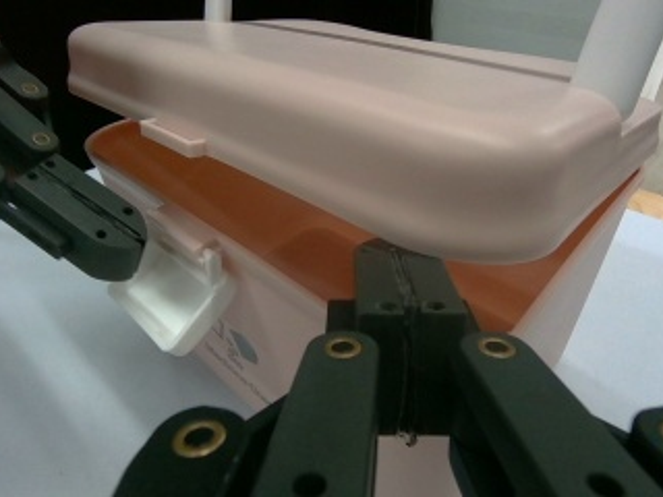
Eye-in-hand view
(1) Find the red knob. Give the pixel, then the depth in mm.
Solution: This photo doesn't show any red knob.
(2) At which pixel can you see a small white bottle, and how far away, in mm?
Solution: I don't see the small white bottle anywhere in the frame.
(3) Does the flipped-down white latch or point <527, 137> sit farther from the camera?
Solution: Looks like the flipped-down white latch.
(4) Point <635, 313> — depth? No need to be exact.
Solution: It's about 275mm away.
